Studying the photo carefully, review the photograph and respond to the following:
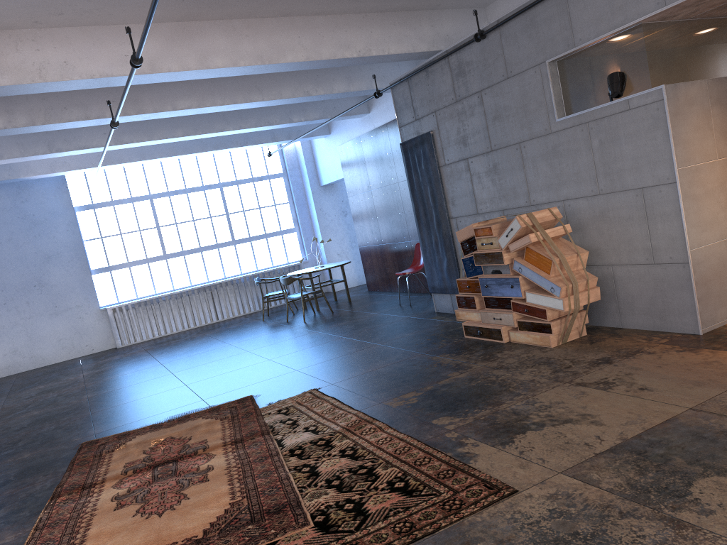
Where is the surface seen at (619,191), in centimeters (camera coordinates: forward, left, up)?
(584, -213, 88)

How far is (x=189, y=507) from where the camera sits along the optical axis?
3966 millimetres

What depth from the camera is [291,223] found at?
14955 mm

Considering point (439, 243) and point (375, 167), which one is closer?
point (439, 243)

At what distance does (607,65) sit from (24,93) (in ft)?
18.5

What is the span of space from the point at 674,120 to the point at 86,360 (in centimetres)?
1096

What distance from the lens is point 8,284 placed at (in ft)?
40.1

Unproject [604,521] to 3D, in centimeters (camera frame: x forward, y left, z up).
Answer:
(289, -99, -108)

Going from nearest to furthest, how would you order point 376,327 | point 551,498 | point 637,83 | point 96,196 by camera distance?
point 551,498, point 637,83, point 376,327, point 96,196

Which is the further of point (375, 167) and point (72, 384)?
point (375, 167)

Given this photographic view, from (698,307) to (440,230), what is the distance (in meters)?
3.85

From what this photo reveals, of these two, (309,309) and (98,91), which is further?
(309,309)

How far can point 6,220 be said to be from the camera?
12.2 meters

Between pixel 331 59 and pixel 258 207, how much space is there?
7.65 m

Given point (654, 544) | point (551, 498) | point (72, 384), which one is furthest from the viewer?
point (72, 384)

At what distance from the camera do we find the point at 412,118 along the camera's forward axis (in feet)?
28.3

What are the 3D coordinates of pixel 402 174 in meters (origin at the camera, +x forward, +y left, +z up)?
(11.25, -0.21, 1.99)

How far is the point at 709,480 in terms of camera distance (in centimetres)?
305

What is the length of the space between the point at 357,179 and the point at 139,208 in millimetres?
4734

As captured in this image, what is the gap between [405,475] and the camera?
3798 millimetres

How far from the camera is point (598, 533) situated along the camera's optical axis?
280cm

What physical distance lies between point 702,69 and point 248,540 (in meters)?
5.44

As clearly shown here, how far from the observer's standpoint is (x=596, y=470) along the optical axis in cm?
339
